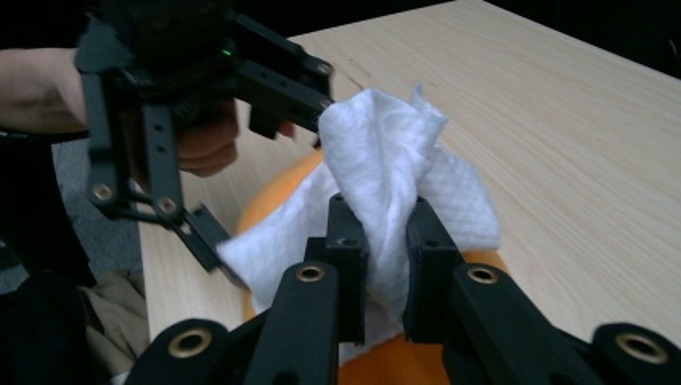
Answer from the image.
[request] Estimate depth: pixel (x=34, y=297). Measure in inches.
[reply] approximately 11.8 in
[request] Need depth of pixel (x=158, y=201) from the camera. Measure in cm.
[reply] approximately 13.6 cm
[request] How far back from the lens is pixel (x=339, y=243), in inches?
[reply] approximately 2.9 in
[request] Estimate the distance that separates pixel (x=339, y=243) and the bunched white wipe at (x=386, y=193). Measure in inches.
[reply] approximately 0.8 in
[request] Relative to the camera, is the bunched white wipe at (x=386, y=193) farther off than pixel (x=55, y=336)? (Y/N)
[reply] N
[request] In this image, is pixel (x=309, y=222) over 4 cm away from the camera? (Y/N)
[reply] Y
